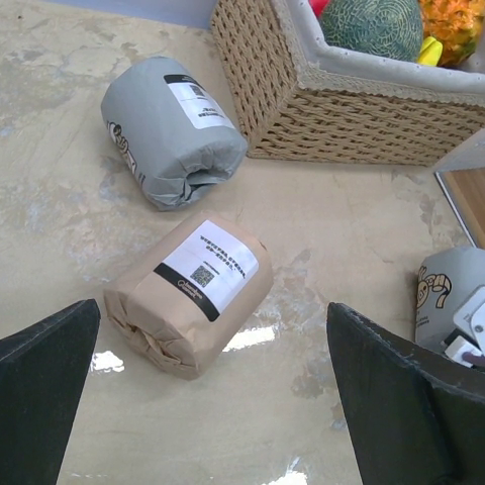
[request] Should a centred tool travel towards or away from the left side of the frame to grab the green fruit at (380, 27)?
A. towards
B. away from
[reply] B. away from
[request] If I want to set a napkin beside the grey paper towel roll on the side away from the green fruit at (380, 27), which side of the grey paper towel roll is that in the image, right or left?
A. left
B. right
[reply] A. left
